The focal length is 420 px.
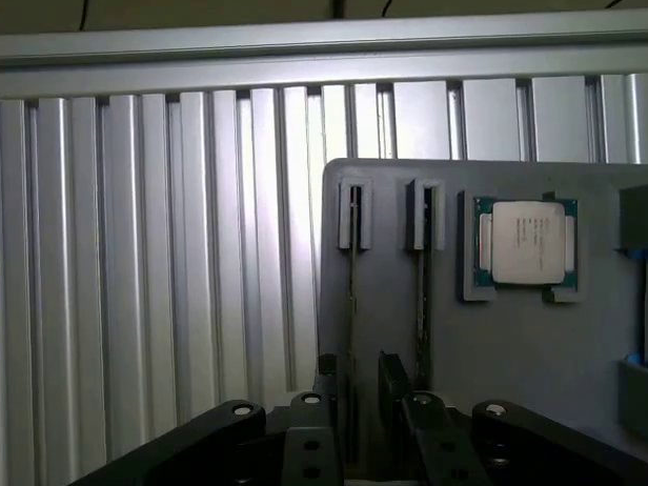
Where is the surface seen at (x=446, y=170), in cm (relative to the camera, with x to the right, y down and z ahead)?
(6.7, -3.9, 22.5)

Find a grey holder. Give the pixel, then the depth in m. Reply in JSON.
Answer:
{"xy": [514, 346], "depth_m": 0.221}

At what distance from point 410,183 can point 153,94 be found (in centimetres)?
15.5

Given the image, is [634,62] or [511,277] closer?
[511,277]

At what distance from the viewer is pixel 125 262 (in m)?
0.231

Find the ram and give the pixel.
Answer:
(353, 262)

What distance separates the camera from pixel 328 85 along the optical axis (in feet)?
0.773

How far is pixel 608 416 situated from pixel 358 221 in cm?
17.2

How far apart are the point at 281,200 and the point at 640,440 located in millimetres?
234

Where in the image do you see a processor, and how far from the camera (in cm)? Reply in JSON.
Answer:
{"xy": [528, 242], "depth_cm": 20.9}

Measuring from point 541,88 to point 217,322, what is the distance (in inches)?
8.88

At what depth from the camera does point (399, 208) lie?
8.84 inches

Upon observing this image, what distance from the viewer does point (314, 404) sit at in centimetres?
10.7

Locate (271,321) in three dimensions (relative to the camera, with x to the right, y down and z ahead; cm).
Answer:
(-2.9, 4.3, 22.9)

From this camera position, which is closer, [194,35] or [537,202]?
[537,202]

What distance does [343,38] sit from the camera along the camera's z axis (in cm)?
23.4

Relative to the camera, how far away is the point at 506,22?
0.771ft

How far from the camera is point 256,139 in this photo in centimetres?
23.5

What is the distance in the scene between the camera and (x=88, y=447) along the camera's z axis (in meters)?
0.226
